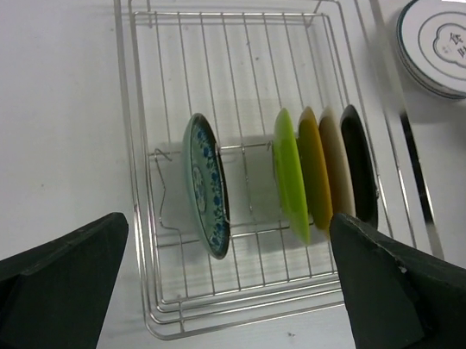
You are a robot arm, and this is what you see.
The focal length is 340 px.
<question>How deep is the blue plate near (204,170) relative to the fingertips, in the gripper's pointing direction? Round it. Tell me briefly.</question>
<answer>Close to 17 centimetres.</answer>
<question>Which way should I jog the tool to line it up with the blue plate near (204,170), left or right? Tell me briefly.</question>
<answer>Pretty sure it's left.</answer>
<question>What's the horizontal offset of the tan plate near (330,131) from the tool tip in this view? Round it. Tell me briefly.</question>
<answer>Looks like 9 centimetres to the right.</answer>
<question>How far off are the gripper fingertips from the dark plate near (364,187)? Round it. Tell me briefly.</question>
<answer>Distance is 22 centimetres.</answer>
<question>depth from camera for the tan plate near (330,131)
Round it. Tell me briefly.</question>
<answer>33 centimetres, roughly.</answer>
